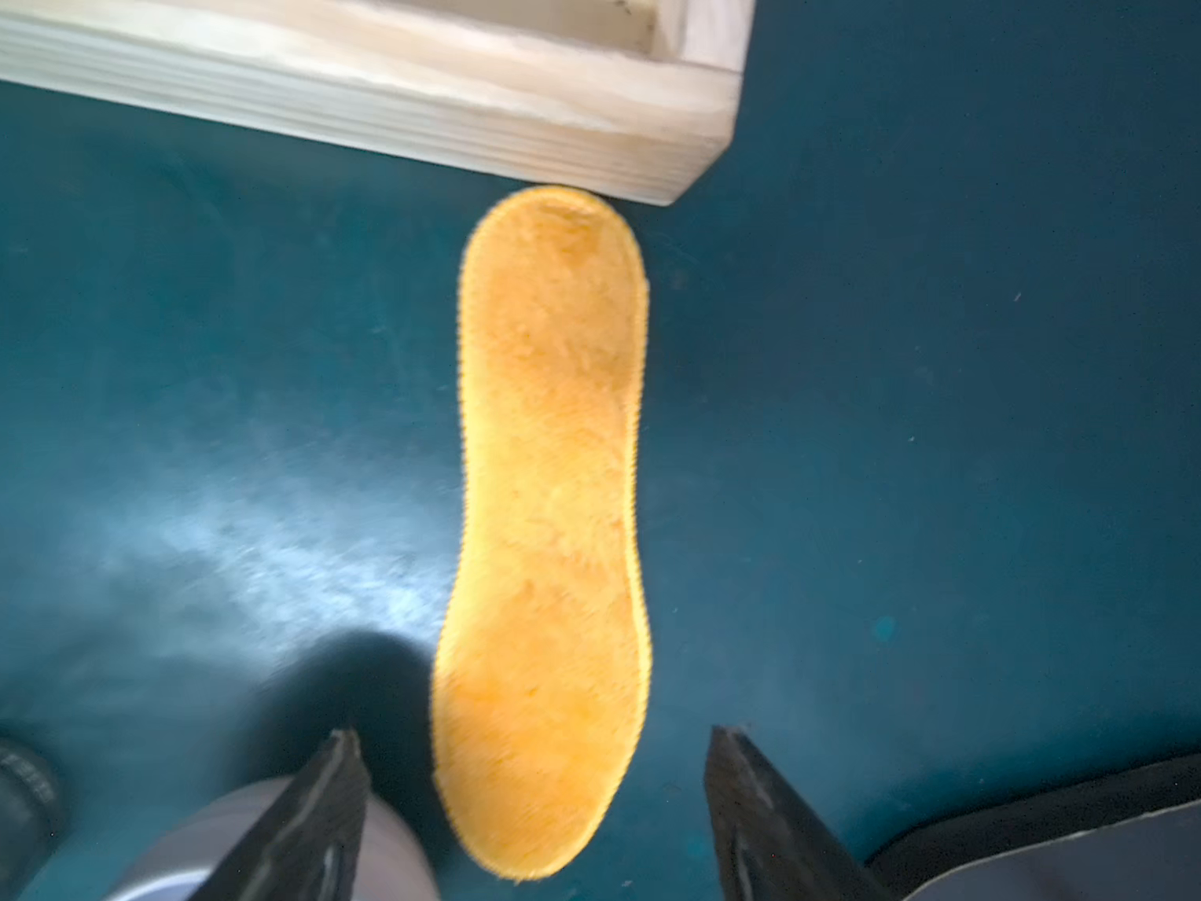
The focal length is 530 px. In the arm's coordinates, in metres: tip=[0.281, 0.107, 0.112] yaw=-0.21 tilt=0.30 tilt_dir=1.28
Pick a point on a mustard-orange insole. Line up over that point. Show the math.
Mustard-orange insole: pixel (545, 531)
Where the gripper would land: (525, 565)
Offset right in the image: about 0.008 m
Offset up in the image: about 0.012 m
Image right, in the arm's axes = (cos(yaw), sin(yaw)) = (cos(-0.21), sin(-0.21)) = (0.978, -0.208)
Image up, in the arm's axes = (-sin(yaw), cos(yaw)) = (0.208, 0.978)
Move = offset right * image right + offset up * image up = 0.008 * (0.978, -0.208) + 0.012 * (0.208, 0.978) = (0.010, 0.010) m
New position = tip + move = (0.281, 0.107) + (0.010, 0.010) = (0.291, 0.117) m
Length of the move = sqrt(0.010^2 + 0.010^2) = 0.014 m
Already lined up (within 0.02 m)? 0.014 < 0.02, so yes
